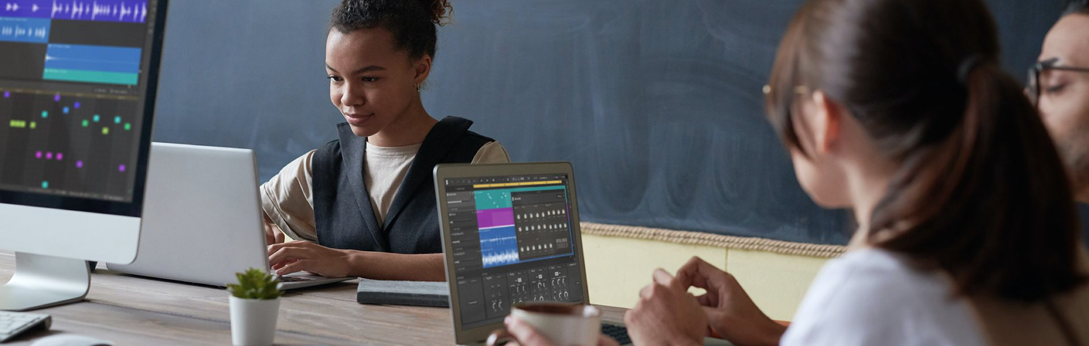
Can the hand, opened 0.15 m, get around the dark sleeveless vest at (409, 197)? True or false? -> False.
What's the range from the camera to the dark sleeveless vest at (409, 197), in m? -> 2.61
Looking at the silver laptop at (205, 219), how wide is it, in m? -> 0.28
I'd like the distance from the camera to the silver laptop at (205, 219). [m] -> 2.16
